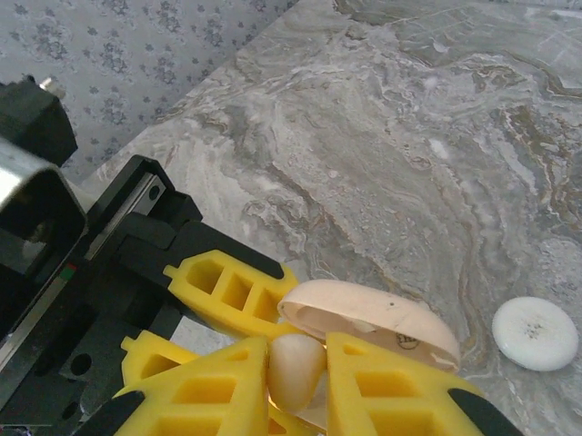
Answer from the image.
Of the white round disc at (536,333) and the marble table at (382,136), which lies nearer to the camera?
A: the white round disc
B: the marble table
A
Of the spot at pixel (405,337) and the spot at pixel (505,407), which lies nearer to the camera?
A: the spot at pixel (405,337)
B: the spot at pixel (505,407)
A
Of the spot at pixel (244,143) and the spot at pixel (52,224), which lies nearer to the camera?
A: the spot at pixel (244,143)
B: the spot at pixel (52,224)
B
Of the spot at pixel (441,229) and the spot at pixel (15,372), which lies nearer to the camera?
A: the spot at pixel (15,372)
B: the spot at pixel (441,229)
A
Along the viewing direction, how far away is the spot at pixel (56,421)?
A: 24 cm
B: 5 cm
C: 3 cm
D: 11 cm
D
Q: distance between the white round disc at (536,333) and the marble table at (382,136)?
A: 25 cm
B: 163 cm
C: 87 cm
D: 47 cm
A
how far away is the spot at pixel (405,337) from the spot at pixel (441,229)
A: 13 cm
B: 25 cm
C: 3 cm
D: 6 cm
B
